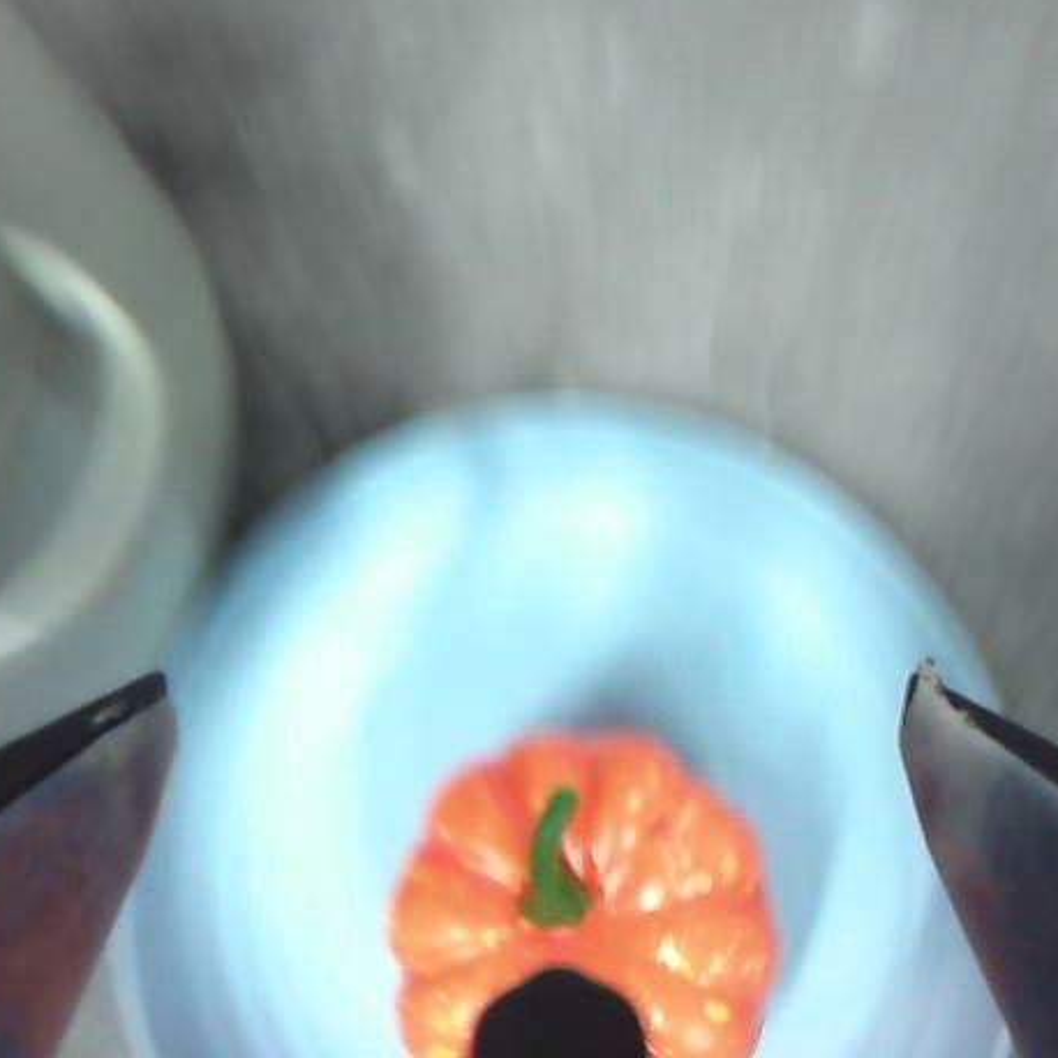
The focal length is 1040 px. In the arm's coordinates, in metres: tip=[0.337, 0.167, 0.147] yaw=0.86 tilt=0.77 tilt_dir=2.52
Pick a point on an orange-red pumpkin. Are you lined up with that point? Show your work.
Orange-red pumpkin: at (580, 897)
Going straight down, the gripper lands at: (568, 783)
Gap right in the picture ≈ 0.002 m
Gap up in the picture ≈ -0.021 m
Picture right, in the arm's axes = (cos(yaw), sin(yaw)) = (cos(0.86), sin(0.86)) = (0.652, 0.758)
Picture up, in the arm's axes = (-sin(yaw), cos(yaw)) = (-0.758, 0.652)
Move = gap right × picture right + gap up × picture up = 0.002 × (0.652, 0.758) + (-0.021) × (-0.758, 0.652) = (0.017, -0.012) m
Target = tip + move = (0.337, 0.167) + (0.017, -0.012) = (0.354, 0.155) m
Length of the move = √(0.017² + (-0.012)²) = 0.021 m
Lined up (within 0.02 m)? 0.021 ≥ 0.02, so no
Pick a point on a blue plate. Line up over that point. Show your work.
Blue plate: at (481, 574)
Going straight down, the gripper lands at: (568, 783)
Gap right in the picture ≈ -0.025 m
Gap up in the picture ≈ 0.060 m
Picture right, in the arm's axes = (cos(yaw), sin(yaw)) = (cos(0.86), sin(0.86)) = (0.652, 0.758)
Picture up, in the arm's axes = (-sin(yaw), cos(yaw)) = (-0.758, 0.652)
Move = gap right × picture right + gap up × picture up = -0.025 × (0.652, 0.758) + 0.060 × (-0.758, 0.652) = (-0.062, 0.020) m
Target = tip + move = (0.337, 0.167) + (-0.062, 0.020) = (0.275, 0.187) m
Length of the move = √((-0.062)² + 0.020²) = 0.065 m
Already lined up (within 0.02 m)? 0.065 ≥ 0.02, so no
